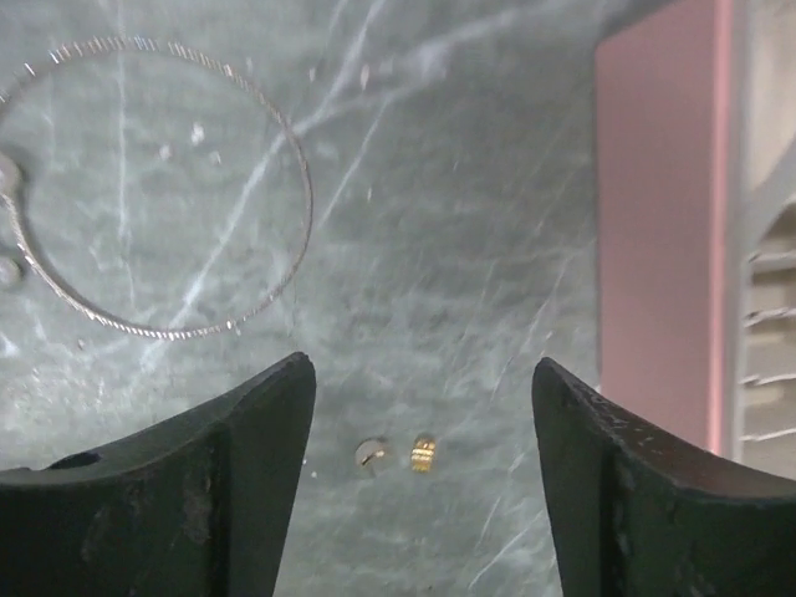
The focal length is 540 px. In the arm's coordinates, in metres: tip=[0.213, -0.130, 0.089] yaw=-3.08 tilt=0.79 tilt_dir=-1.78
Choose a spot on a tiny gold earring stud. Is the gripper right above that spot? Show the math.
Tiny gold earring stud: pixel (424, 444)
Going straight down, the gripper lands at: (378, 317)
Gap right in the picture ~ 0.021 m
Gap up in the picture ~ -0.058 m
Picture right, in the arm's axes = (cos(yaw), sin(yaw)) = (cos(-3.08), sin(-3.08)) = (-0.998, -0.062)
Picture up, in the arm's axes = (-sin(yaw), cos(yaw)) = (0.062, -0.998)
Move = gap right * picture right + gap up * picture up = 0.021 * (-0.998, -0.062) + (-0.058) * (0.062, -0.998) = (-0.025, 0.057) m
New position = tip + move = (0.213, -0.130) + (-0.025, 0.057) = (0.188, -0.073) m
Length of the move = sqrt((-0.025)**2 + 0.057**2) = 0.062 m
Lined up (within 0.02 m)? 0.062 >= 0.02, so no
